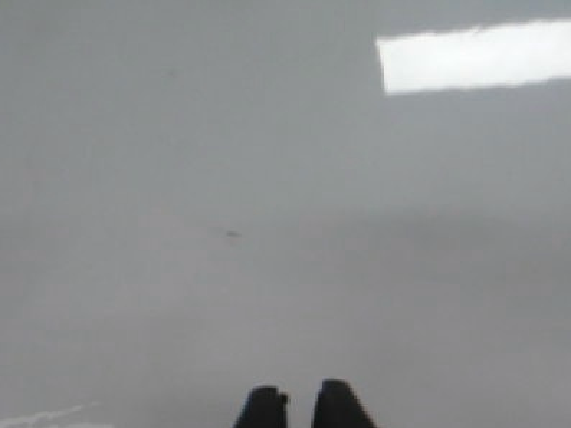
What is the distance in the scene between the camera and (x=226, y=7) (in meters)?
0.284

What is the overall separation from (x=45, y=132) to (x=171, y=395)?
12.2 centimetres

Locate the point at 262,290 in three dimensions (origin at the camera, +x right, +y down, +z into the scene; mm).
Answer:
(-8, 28, 257)

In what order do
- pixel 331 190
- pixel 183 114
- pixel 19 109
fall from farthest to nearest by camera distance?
pixel 19 109 > pixel 183 114 > pixel 331 190

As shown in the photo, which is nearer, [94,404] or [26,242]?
[94,404]

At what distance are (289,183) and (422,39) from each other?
0.071 meters

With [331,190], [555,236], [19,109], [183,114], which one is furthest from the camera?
[19,109]

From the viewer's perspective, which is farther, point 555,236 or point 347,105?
point 347,105

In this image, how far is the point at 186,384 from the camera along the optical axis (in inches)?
10.24

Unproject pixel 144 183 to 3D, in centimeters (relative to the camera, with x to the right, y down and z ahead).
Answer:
(-5.6, -1.2, 28.0)

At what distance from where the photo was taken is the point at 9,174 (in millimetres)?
299

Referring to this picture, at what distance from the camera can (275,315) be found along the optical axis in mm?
255

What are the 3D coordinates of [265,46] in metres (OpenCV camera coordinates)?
(-0.008, -0.065, 0.276)

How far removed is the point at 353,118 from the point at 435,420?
0.111m

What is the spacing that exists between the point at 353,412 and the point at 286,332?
0.154 m

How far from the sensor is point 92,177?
0.287m

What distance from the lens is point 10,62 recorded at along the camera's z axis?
1.016 ft

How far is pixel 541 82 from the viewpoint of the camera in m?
0.244

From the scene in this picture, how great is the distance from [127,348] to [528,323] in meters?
0.147

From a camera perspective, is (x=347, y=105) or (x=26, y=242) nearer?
(x=347, y=105)

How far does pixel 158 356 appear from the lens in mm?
265

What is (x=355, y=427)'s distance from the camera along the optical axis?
0.310ft

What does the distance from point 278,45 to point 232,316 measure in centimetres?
10.6
